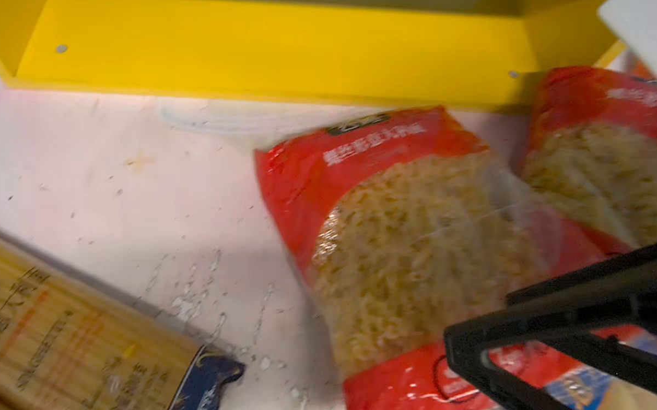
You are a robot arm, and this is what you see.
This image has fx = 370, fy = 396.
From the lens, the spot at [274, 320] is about 25.2 centimeters away.
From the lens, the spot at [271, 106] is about 33.5 centimeters away.
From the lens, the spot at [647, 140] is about 29.7 centimeters away.
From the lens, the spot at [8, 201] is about 25.6 centimeters away.
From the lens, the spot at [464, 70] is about 38.3 centimeters away.
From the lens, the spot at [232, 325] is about 24.6 centimeters away.
